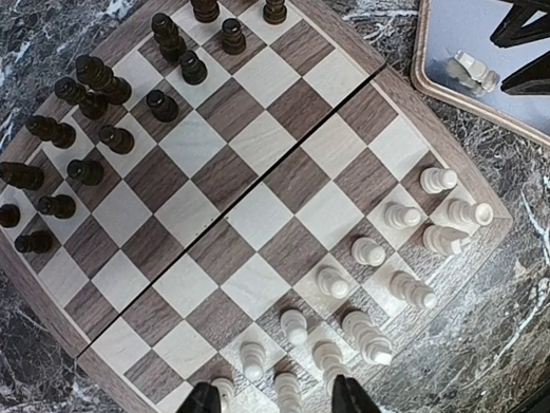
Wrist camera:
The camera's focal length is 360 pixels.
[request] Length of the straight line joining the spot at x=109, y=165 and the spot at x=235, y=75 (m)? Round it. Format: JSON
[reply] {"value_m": 0.10}
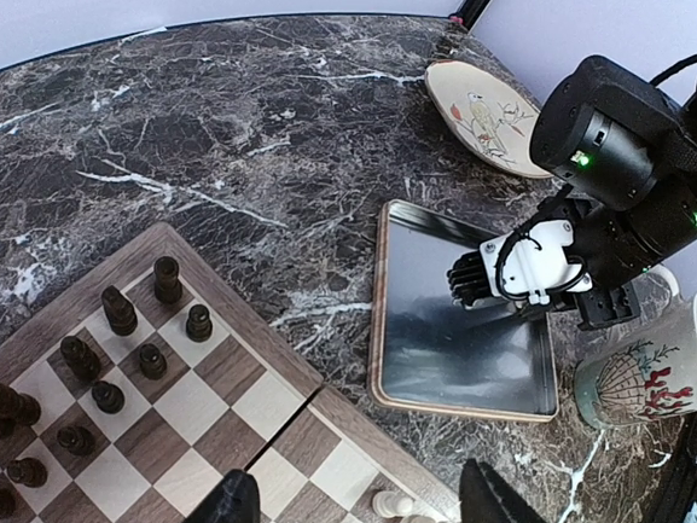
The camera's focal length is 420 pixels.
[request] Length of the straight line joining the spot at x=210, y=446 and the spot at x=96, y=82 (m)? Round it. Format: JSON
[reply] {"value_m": 0.33}
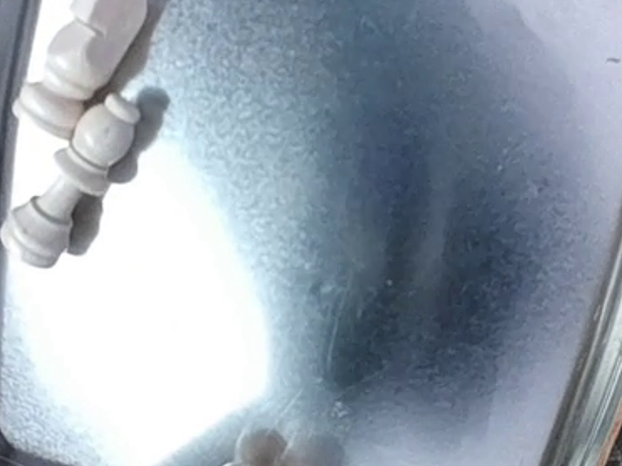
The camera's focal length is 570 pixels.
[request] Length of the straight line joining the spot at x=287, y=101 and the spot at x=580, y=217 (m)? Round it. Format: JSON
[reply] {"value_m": 0.07}
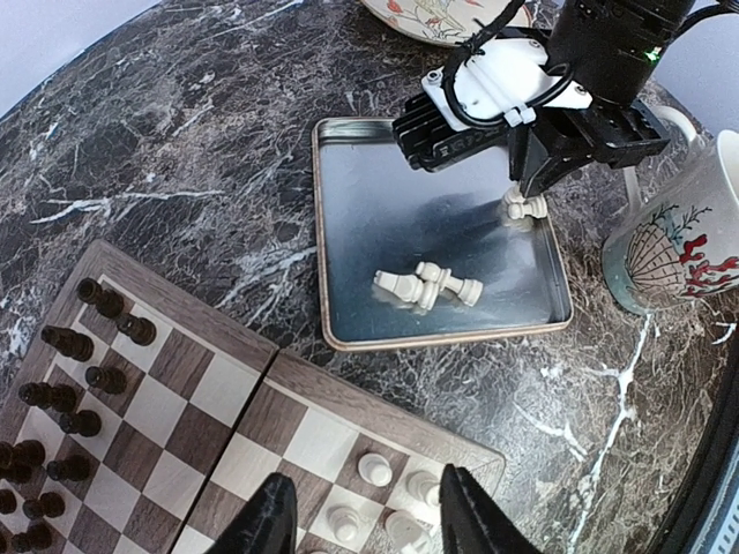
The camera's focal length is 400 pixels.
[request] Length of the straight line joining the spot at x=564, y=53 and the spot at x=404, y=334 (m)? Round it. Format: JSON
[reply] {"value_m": 0.18}
